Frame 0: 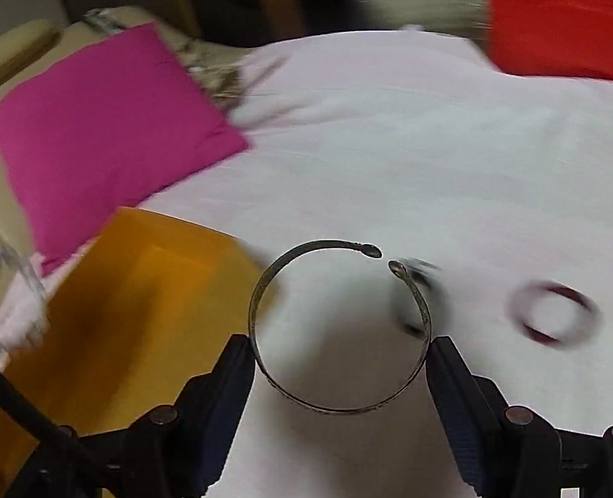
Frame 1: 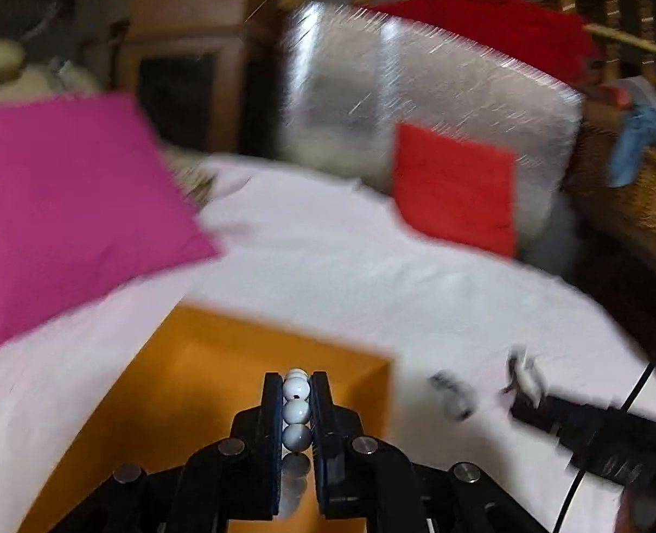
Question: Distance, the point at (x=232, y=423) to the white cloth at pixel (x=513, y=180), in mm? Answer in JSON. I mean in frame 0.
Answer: {"estimate_mm": 321}

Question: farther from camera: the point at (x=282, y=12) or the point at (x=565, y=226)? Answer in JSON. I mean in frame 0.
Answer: {"estimate": "point at (x=282, y=12)"}

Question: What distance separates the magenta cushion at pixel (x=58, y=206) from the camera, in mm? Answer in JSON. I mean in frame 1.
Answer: {"estimate_mm": 309}

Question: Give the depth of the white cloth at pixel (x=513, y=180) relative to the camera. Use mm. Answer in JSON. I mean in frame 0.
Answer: {"estimate_mm": 306}

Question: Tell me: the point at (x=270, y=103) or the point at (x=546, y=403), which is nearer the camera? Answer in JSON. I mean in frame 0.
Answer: {"estimate": "point at (x=546, y=403)"}

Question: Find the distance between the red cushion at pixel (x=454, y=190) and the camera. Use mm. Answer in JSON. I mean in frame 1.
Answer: {"estimate_mm": 893}

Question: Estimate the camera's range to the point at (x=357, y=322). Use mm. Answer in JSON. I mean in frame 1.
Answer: {"estimate_mm": 424}

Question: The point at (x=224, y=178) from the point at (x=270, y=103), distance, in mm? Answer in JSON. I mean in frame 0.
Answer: {"estimate_mm": 202}

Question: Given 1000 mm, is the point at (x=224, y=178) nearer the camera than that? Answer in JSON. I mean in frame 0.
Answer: {"estimate": true}

